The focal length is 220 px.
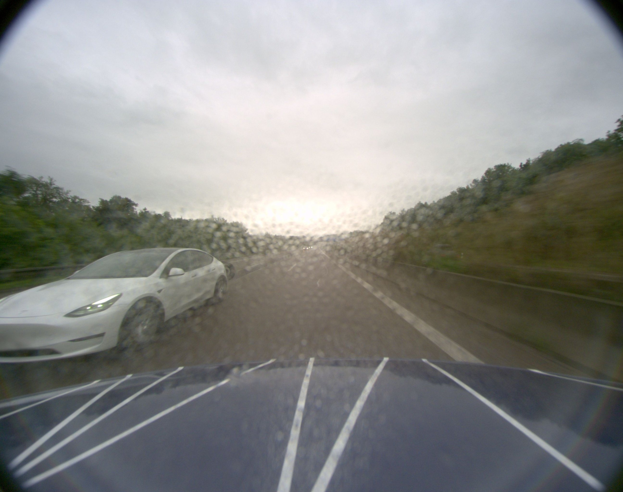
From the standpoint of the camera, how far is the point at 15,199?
48.5 feet

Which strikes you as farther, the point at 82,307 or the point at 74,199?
the point at 74,199

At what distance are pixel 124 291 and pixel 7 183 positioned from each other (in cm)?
2117

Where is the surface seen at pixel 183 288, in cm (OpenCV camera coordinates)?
(-271, 84, 457)

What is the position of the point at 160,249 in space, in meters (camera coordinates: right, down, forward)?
(-16.71, 0.17, 24.09)

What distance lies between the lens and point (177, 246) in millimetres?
27470

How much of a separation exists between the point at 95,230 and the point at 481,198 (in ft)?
252

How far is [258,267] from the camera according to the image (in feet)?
58.0

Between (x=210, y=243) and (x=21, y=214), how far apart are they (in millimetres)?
22917

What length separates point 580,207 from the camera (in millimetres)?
3747

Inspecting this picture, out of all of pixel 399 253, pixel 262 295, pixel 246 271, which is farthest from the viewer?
pixel 246 271

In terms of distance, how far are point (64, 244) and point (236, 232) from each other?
31.0m

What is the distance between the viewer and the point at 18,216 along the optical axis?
13498 mm

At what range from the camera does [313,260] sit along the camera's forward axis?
23.7m

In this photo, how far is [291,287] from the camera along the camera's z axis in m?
8.81

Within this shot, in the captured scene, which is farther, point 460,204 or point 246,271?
point 460,204

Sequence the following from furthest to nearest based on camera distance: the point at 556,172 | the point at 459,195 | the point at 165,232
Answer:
the point at 459,195
the point at 556,172
the point at 165,232

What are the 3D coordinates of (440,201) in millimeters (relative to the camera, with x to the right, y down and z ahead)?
(44054, -16088, 75319)

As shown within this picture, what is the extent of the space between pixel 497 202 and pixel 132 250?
6603 centimetres

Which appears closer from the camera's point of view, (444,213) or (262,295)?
(262,295)

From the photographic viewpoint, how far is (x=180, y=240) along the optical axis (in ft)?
90.8

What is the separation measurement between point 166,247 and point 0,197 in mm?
11238

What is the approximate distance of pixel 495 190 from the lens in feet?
177
